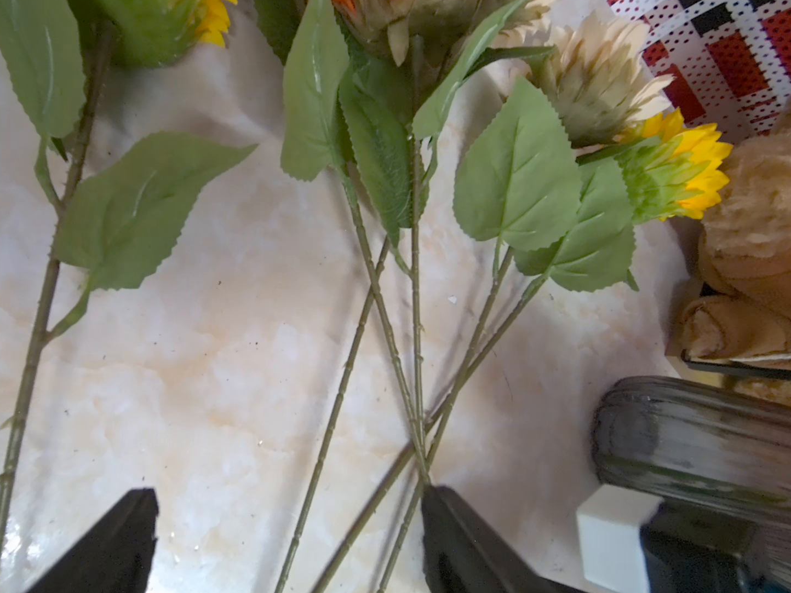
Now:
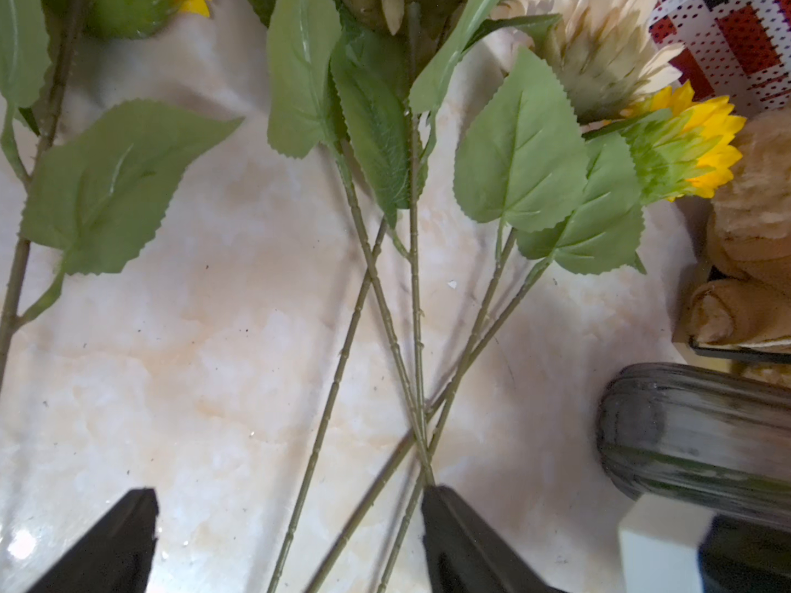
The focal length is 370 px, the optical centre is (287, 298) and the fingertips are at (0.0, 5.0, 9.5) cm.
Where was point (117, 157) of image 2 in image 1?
[141, 183]
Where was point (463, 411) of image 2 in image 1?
[462, 422]
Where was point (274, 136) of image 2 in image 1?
[286, 161]
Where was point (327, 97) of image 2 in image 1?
[335, 123]
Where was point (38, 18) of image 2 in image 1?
[76, 60]
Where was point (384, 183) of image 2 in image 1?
[388, 205]
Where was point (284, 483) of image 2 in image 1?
[291, 490]
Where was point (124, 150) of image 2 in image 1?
[147, 176]
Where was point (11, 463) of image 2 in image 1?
[34, 469]
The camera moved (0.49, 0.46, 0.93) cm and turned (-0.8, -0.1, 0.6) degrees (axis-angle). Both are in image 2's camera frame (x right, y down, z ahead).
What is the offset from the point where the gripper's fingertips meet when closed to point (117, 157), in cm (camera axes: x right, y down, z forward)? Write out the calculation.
Same point in image 1: (141, 183)
Lens distortion: small
Without the rotation = (141, 183) rotated by (0.8, 0.1, -0.6) degrees = (140, 179)
Shift in x = 140 − 117 = 23 px
Pixels from centre = 140 − 287 = -147 px
Depth = (focal length × move right − pixels from centre × move ahead) ÷ shift = (370 × 0.49 − (-147) × 0.93) ÷ 23 = (181.3 − (-136.71)) ÷ 23 = 318.01 ÷ 23 = 13.8 cm
Right of the camera ≈ -6.4 cm
Down from the camera ≈ -5.0 cm
From the fingertips = (right, down, depth) − fingertips = (-6.4, -5.0, 13.8) − (0.0, 5.0, 9.5) = (-6.4, -10.0, 4.3) cm
Is that point where the fingertips would close? no
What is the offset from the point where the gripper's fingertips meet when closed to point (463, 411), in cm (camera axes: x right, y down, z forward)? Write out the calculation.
Same point in image 1: (462, 422)
Lens distortion: small
Without the rotation = (462, 422) rotated by (0.8, 0.1, -0.6) degrees = (463, 415)
Shift in y = 415 − 411 = 4 px, too small to triangulate
Depth by eye ≈ 24.0 cm
Right of the camera ≈ 11.4 cm
Down from the camera ≈ 6.8 cm
From the fingertips = (right, down, depth) − fingertips = (11.4, 6.8, 24.0) − (0.0, 5.0, 9.5) = (11.4, 1.8, 14.5) cm
Is that point where the fingertips would close? no
